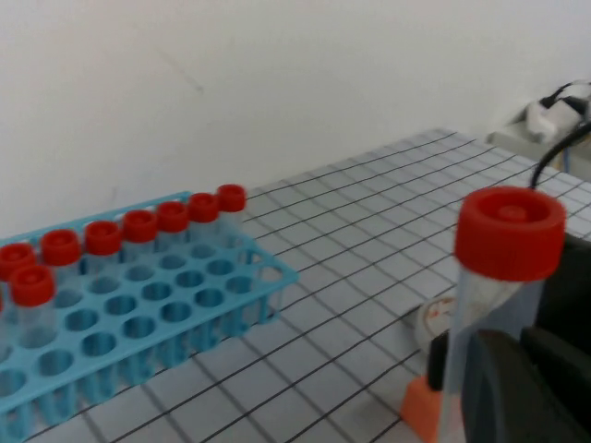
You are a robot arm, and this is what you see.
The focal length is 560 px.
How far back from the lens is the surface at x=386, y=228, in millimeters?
About 694 millimeters.

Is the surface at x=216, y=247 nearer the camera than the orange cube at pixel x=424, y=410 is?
No

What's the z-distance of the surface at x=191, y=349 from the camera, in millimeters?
Roughly 482 millimeters from the viewpoint.

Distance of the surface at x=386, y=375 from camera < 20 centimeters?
No

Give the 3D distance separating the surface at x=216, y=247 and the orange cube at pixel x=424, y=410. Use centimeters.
Around 23.3 centimeters, point to point.

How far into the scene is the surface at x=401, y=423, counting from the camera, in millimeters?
The surface at x=401, y=423 sits about 436 millimeters away.

